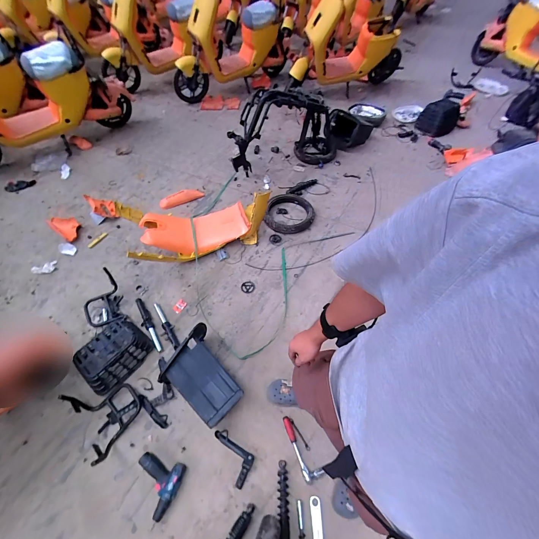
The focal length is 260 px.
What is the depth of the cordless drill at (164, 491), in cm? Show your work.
Edge pixels: (156, 456), (156, 522)
True size ≈ 25.9 cm
Size in the image = 522 − 456 = 66 px
Depth = focal length × true size ÷ size in the image = 260 × 25.9 ÷ 66 = 102.0 cm
